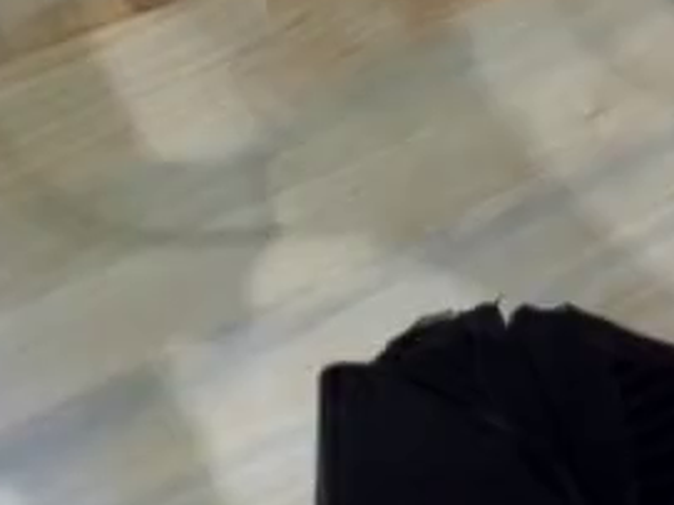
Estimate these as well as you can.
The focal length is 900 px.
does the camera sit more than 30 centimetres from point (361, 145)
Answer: Yes
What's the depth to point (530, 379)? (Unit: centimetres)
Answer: 17.1
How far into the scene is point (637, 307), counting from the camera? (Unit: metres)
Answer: 0.514
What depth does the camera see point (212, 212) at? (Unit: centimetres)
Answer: 39.0
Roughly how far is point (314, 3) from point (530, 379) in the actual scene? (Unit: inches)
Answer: 10.3
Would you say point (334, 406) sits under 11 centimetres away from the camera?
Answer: No
